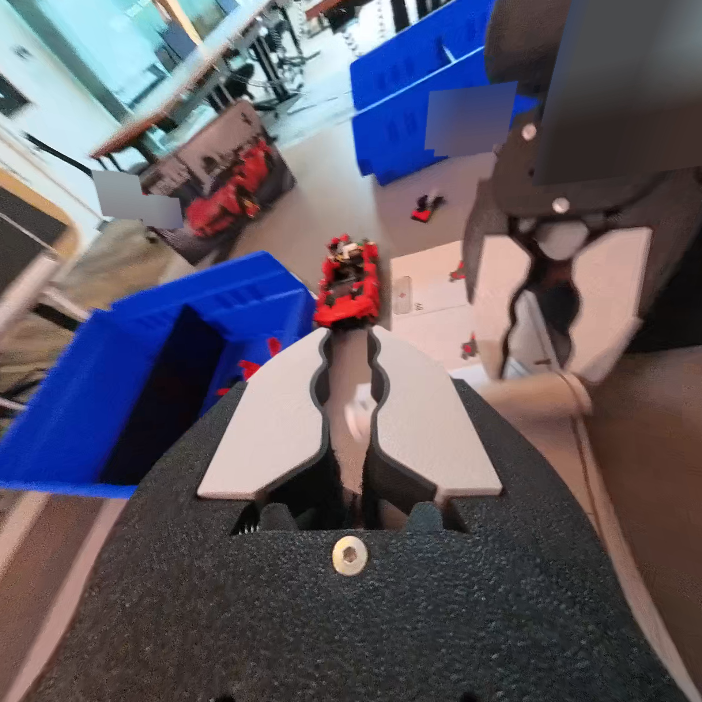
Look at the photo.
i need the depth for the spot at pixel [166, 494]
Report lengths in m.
0.064 m

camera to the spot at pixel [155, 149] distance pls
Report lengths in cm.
229.0 cm

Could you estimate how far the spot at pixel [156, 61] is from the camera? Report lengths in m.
4.400 m

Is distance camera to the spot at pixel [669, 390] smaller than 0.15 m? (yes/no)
no

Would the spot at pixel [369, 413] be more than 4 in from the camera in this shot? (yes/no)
yes

